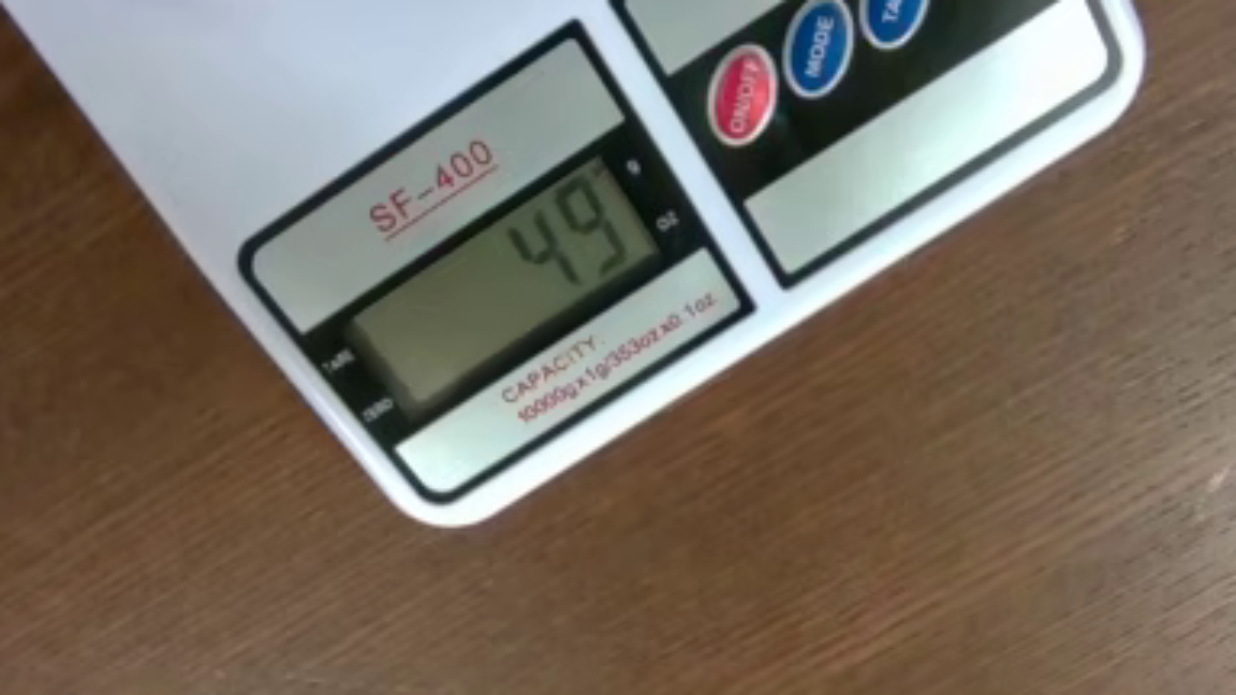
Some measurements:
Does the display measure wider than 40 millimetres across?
no
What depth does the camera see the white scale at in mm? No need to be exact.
167 millimetres
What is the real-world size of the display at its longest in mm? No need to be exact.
52 millimetres
